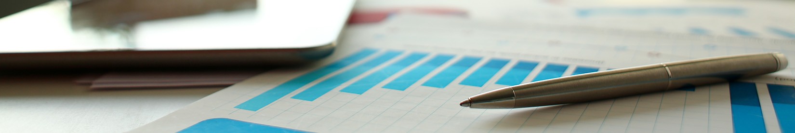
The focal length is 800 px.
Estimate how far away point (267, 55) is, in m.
0.366
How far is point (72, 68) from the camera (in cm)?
36.9
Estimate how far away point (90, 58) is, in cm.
35.9
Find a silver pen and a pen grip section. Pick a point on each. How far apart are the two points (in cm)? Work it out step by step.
Silver pen: pixel (627, 81), depth ~ 32.0 cm
Pen grip section: pixel (592, 86), depth ~ 31.3 cm
Gap in the image plane ~ 1.6 cm
Depth gap = 32.0 - 31.3 = 0.7 cm
Total distance = sqrt(gap in the image plane**2 + depth gap**2) = sqrt(1.6**2 + 0.7**2) = 1.7 cm
